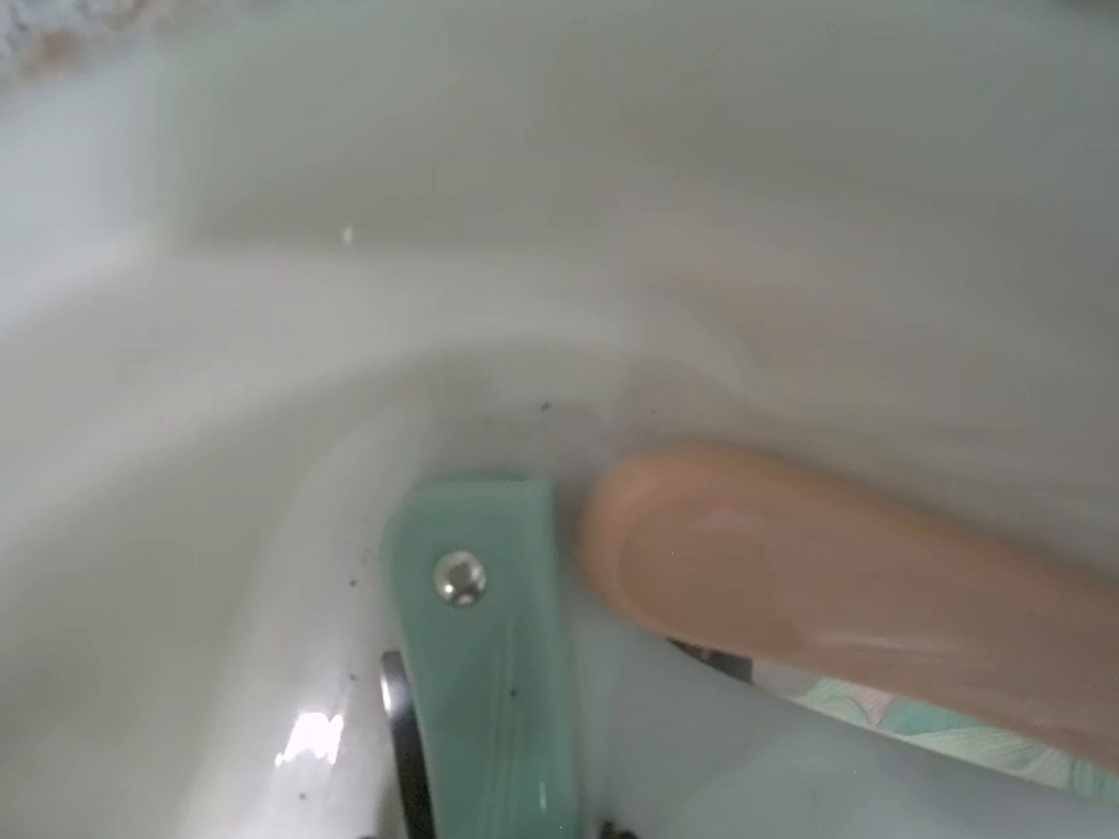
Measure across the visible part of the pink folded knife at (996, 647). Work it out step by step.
Actual span ≈ 2.0 cm
Opposite edges: (972, 715), (1032, 550)
Span in pixels = sqrt((1032 - 972)^2 + (715 - 550)^2) = 176 px
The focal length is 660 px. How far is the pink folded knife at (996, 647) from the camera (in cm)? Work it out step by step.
Distance = focal length * actual span / span in pixels = 660 * 2.0 / 176 = 7.5 cm
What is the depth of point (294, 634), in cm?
8.8
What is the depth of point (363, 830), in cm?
9.4
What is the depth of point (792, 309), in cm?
7.8
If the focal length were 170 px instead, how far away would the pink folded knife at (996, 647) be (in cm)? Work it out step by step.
Distance = focal length * actual span / span in pixels = 170 * 2.0 / 176 = 1.9 cm
